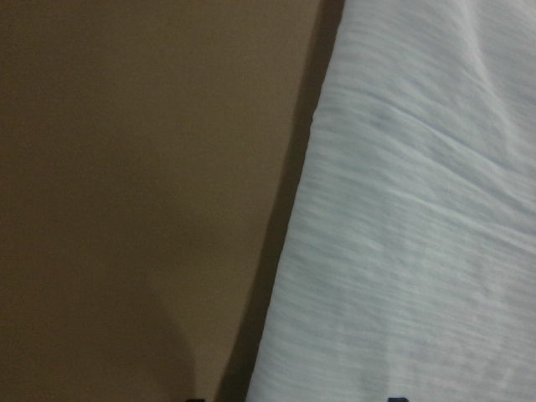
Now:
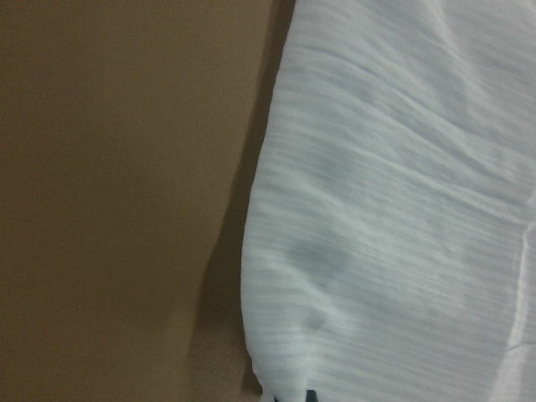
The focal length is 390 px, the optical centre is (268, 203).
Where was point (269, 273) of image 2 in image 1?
[310, 319]
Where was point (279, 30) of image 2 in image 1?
[319, 71]
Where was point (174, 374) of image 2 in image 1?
out of view
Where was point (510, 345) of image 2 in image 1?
out of view
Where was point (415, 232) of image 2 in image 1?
[455, 273]
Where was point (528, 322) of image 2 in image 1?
out of view
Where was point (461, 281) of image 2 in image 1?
[500, 322]
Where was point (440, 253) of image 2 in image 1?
[479, 294]
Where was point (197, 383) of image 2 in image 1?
out of view
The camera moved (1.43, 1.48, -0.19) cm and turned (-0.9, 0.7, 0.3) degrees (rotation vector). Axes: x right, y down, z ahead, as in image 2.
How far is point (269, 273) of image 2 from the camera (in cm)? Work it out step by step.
Match in image 1: (310, 319)
Lens distortion: small
Corrected for the turn = (310, 319) rotated by (0.9, -0.7, -0.3) degrees = (306, 312)
Parallax in y = 312 − 273 = 39 px
Pixels from centre = 312 − 203 = 109 px
Depth = (focal length × move down − pixels from centre × move ahead) ÷ parallax = (390 × 1.48 − 109 × (-0.19)) ÷ 39 = (577.2 − (-20.71)) ÷ 39 = 597.91 ÷ 39 = 15.3 cm
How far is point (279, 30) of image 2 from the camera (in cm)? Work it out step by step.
Match in image 1: (319, 71)
Lens distortion: small
Corrected for the turn = (319, 71) rotated by (0.9, -0.7, -0.3) degrees = (314, 64)
Parallax in x = 314 − 279 = 35 px
Pixels from centre = 314 − 268 = 46 px
Depth = (focal length × move right − pixels from centre × move ahead) ÷ parallax = (390 × 1.43 − 46 × (-0.19)) ÷ 35 = (557.7 − (-8.74)) ÷ 35 = 566.44 ÷ 35 = 16.2 cm
